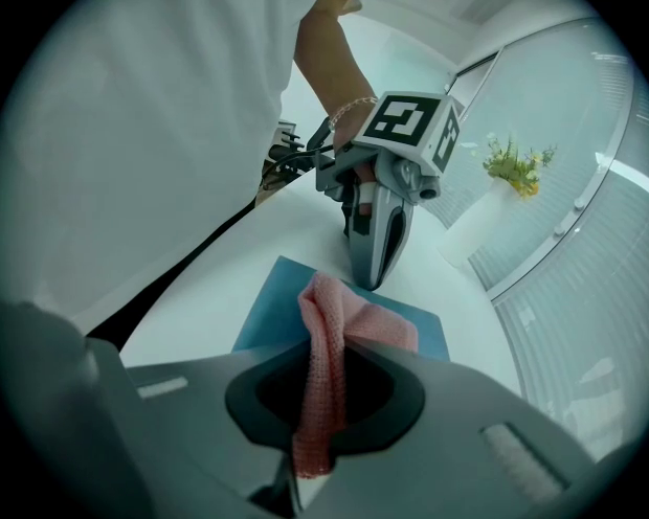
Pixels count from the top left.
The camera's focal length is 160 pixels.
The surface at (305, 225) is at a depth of 214 millimetres.
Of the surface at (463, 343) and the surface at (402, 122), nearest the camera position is the surface at (402, 122).
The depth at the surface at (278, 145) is 1819 millimetres.
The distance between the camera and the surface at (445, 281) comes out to 268 millimetres.
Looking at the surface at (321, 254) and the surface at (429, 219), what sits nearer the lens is the surface at (321, 254).
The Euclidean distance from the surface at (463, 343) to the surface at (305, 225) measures 292 millimetres.
